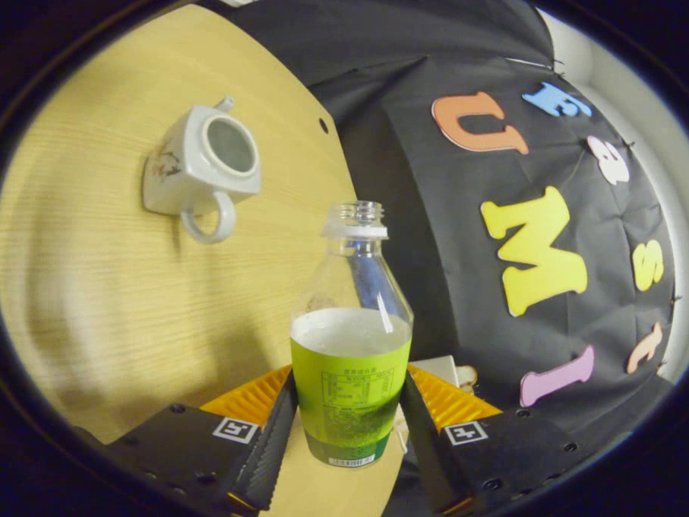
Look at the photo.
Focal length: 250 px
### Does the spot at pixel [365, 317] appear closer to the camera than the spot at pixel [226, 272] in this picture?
Yes.

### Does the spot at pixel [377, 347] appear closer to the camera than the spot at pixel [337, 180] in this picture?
Yes.

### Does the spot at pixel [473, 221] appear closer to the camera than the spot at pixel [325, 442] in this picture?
No.

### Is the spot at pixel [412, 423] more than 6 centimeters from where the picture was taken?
Yes.

